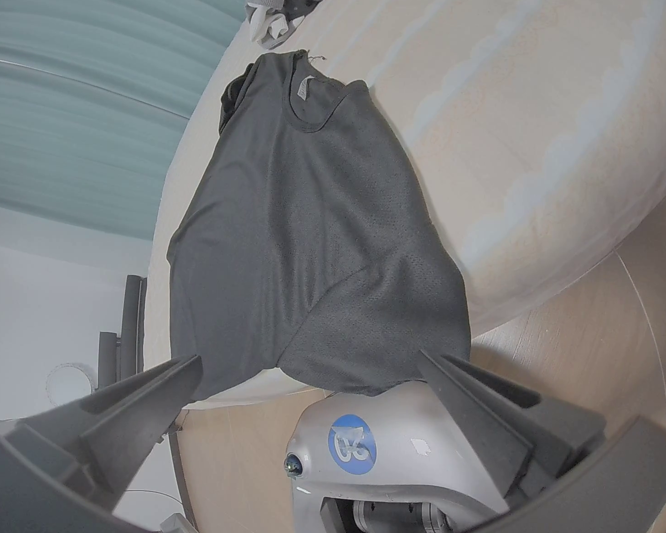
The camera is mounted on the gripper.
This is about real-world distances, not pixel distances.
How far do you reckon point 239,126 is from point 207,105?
63.0 centimetres

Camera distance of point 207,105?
72.1 centimetres

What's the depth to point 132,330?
178.3 centimetres

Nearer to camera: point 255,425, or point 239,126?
point 239,126

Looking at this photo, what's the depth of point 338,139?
17.3 centimetres

